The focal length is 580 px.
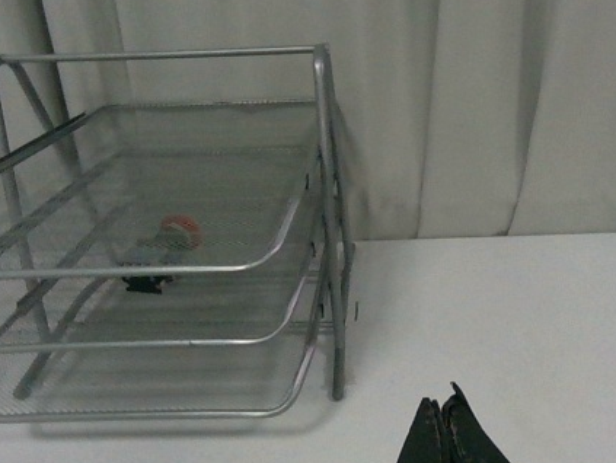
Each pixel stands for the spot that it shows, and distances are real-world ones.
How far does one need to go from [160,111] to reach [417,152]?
0.941ft

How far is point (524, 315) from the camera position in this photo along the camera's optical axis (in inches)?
22.09

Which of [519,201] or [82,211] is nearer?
[82,211]

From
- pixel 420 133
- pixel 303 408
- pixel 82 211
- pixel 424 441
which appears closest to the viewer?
pixel 424 441

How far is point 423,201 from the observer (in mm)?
697

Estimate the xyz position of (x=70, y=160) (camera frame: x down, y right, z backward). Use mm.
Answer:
(-69, -233, -606)

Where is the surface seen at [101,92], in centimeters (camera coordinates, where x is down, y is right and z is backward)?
(-14.7, -21.8, -65.5)

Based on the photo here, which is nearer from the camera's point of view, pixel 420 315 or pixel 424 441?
pixel 424 441

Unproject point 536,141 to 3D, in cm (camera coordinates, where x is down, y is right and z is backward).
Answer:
(-10.2, 25.8, -64.1)

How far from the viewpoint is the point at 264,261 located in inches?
14.65

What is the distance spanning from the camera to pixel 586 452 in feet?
1.314

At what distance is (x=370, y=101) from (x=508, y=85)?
0.494ft

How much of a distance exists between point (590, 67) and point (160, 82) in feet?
1.487

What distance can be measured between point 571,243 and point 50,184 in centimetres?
57.1

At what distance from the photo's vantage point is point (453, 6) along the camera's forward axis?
23.12 inches

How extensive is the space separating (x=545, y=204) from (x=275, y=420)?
0.426 metres

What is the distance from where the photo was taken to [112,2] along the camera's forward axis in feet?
2.036

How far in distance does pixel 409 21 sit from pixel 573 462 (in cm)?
44.7

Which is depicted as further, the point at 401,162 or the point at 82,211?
the point at 401,162

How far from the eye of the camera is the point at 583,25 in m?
0.577

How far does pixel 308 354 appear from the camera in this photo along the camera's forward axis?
0.431 meters

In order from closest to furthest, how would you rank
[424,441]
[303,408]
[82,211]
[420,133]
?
1. [424,441]
2. [303,408]
3. [82,211]
4. [420,133]

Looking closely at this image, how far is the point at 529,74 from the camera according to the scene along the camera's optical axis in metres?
0.618
